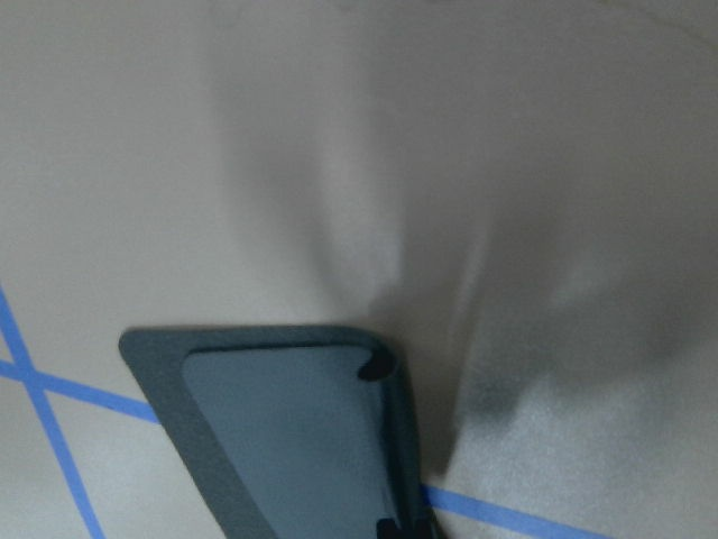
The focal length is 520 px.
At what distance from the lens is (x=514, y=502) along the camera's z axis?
0.522 ft

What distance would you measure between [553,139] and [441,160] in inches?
0.91

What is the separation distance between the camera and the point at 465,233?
0.394 feet

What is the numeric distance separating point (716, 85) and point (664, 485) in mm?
103

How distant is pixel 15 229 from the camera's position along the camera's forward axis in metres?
0.172

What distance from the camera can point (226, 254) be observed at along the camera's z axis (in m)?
0.147

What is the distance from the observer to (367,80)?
0.109 metres

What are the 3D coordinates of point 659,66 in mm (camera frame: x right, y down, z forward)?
(53, -36, 91)

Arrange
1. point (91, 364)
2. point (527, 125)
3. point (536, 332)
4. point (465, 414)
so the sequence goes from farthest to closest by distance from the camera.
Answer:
point (91, 364) > point (465, 414) > point (536, 332) > point (527, 125)

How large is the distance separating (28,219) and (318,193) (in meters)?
0.105

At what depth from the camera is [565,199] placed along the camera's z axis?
109mm

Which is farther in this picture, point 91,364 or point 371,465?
point 91,364

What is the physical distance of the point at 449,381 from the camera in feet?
0.472

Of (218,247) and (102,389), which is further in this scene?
(102,389)

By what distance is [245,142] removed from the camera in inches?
4.99

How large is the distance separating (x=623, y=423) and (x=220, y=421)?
12.9cm

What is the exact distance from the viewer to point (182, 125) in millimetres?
130

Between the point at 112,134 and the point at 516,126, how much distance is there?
0.340ft

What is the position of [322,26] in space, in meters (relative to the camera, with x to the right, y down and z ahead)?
(-0.008, -0.050, 0.106)

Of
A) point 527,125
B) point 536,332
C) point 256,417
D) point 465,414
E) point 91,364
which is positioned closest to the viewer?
point 527,125

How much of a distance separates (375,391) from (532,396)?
43 mm

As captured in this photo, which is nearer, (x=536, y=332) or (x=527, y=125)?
(x=527, y=125)

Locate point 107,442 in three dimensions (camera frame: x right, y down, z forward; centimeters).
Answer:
(-10.9, 7.6, 22.4)
